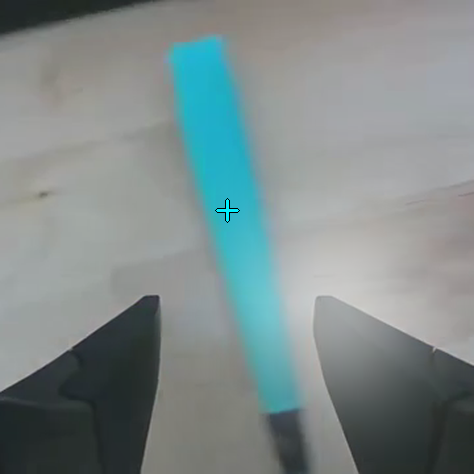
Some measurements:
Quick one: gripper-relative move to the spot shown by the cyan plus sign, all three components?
0.2 cm left / 2.3 cm up / 1.8 cm forward.
